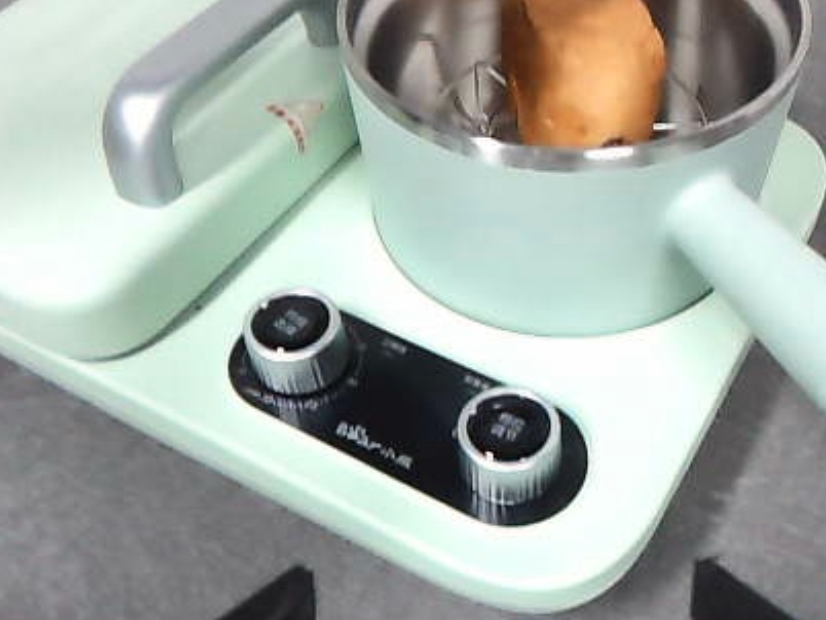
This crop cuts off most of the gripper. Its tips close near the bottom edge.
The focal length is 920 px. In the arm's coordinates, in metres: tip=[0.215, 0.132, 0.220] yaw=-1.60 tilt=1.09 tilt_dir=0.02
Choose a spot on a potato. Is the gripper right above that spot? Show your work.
Potato: at (584, 62)
Spot straight below the gripper: below the picture
Error right in the picture ~ 0.021 m
Error up in the picture ~ 0.218 m
Picture right, in the arm's axes = (cos(yaw), sin(yaw)) = (cos(-1.60), sin(-1.60)) = (-0.029, -1.000)
Picture up, in the arm's axes = (-sin(yaw), cos(yaw)) = (1.000, -0.029)
Move = error right * picture right + error up * picture up = 0.021 * (-0.029, -1.000) + 0.218 * (1.000, -0.029) = (0.217, -0.027) m
Goal = tip + move = (0.215, 0.132) + (0.217, -0.027) = (0.432, 0.105) m
Distance to move = sqrt(0.217**2 + (-0.027)**2) = 0.219 m
Lined up (within 0.02 m)? 0.219 >= 0.02, so no
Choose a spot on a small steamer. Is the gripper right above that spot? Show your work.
Small steamer: at (568, 189)
Spot straight below the gripper: below the picture
Error right in the picture ~ 0.013 m
Error up in the picture ~ 0.166 m
Picture right, in the arm's axes = (cos(yaw), sin(yaw)) = (cos(-1.60), sin(-1.60)) = (-0.029, -1.000)
Picture up, in the arm's axes = (-sin(yaw), cos(yaw)) = (1.000, -0.029)
Move = error right * picture right + error up * picture up = 0.013 * (-0.029, -1.000) + 0.166 * (1.000, -0.029) = (0.166, -0.018) m
Goal = tip + move = (0.215, 0.132) + (0.166, -0.018) = (0.381, 0.114) m
Distance to move = sqrt(0.166**2 + (-0.018)**2) = 0.167 m
Lined up (within 0.02 m)? 0.167 >= 0.02, so no
